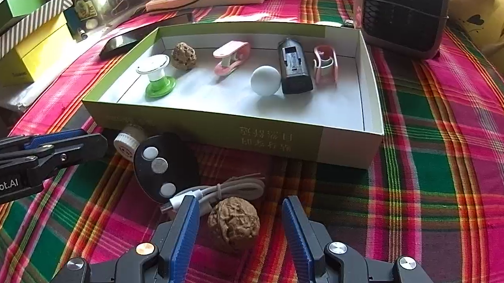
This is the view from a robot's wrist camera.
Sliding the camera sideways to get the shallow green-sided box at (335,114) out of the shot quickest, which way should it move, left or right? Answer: left
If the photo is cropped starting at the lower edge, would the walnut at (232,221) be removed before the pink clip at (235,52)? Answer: yes
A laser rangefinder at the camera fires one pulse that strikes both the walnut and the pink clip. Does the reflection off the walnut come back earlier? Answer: yes
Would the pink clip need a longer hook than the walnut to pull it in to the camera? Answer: yes
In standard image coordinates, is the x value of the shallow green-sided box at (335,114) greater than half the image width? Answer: yes
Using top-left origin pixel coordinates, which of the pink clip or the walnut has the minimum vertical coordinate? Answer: the pink clip
